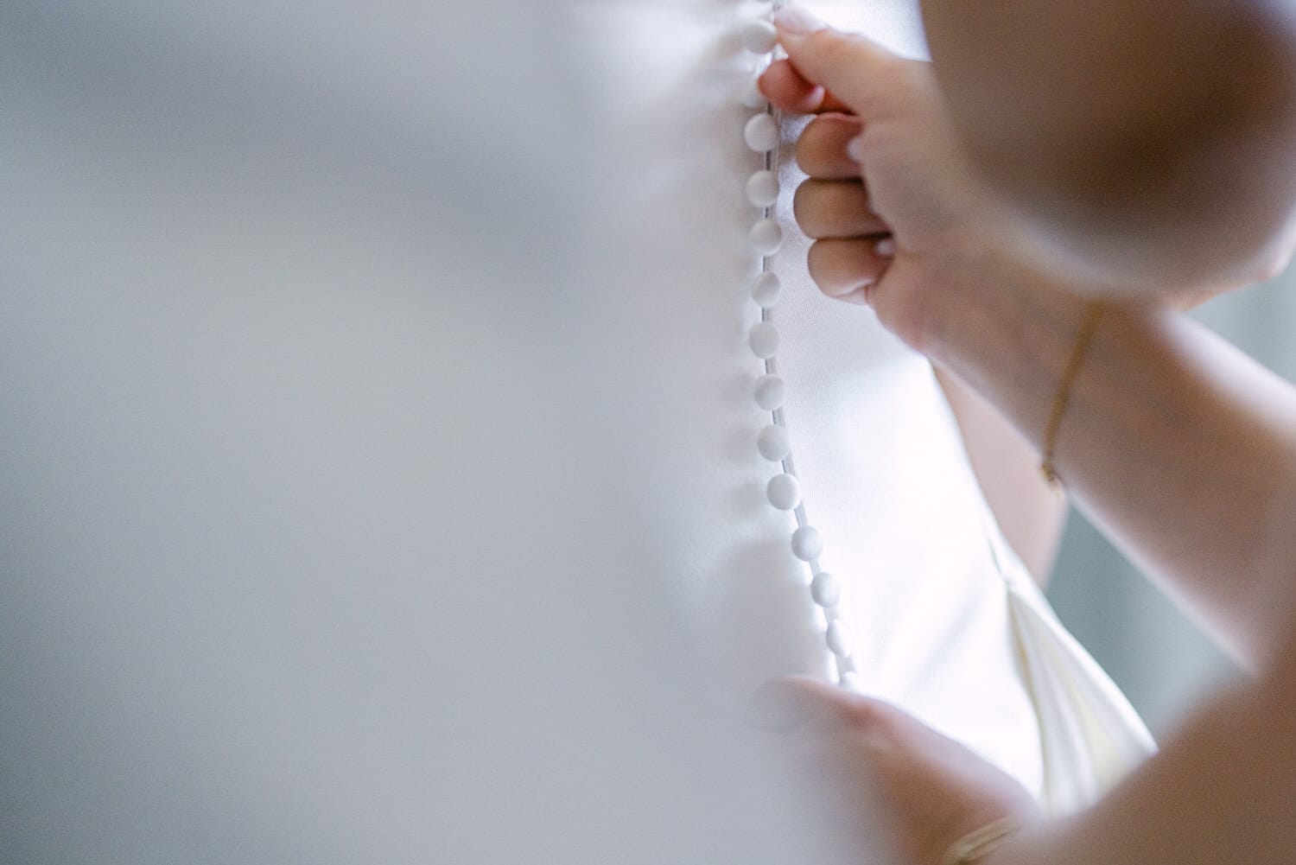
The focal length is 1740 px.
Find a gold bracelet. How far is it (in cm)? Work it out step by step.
Location: (1065, 391)
Opposite edges: (1045, 479), (1094, 301)
Span in pixels = sqrt((1094 - 1045)^2 + (479 - 301)^2) = 185 px
Physical span: about 5.6 cm
Distance from the camera = focal length * physical span / span in pixels = 1740 * 5.6 / 185 = 52.7 cm
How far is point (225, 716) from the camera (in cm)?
43.1
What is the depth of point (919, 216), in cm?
52.7
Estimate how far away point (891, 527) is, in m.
0.536
